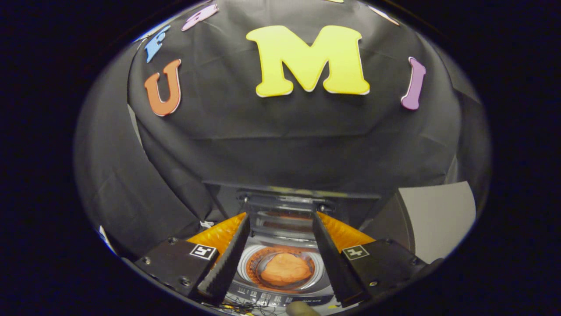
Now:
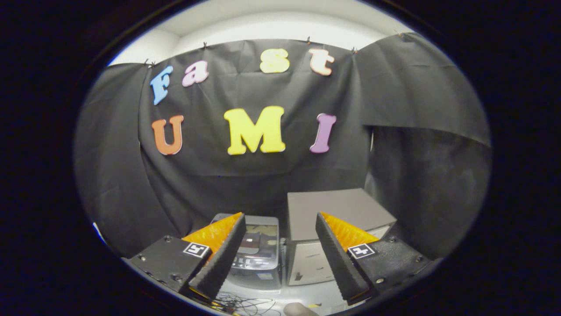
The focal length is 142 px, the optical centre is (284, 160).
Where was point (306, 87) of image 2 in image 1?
hidden
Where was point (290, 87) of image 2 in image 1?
hidden
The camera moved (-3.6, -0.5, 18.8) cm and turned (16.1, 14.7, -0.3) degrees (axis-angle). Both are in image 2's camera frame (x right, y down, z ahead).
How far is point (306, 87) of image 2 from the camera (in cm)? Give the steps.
Same point in image 1: hidden, so can't triangulate
Depth by eye ≈ 54.0 cm
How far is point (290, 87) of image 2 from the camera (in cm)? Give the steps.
Same point in image 1: hidden, so can't triangulate
Depth by eye ≈ 54.0 cm
